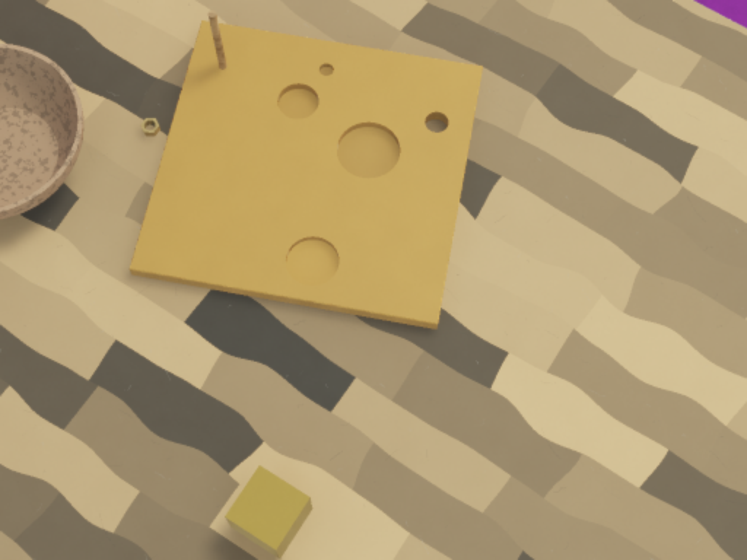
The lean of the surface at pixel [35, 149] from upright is 90°.
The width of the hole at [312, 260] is 3.0cm.
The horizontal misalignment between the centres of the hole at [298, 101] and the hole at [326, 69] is 2.7cm.
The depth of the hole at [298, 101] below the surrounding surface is 0.6cm.
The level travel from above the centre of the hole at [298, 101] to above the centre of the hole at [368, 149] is 5.3cm.
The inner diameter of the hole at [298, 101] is 2.5cm.
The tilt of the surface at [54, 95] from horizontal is 57°.
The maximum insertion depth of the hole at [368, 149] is 0.6cm.
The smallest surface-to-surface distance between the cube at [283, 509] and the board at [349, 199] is 9.9cm.
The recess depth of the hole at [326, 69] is 0.4cm.
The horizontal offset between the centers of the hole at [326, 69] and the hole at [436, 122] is 7.5cm.
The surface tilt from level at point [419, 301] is 0°.
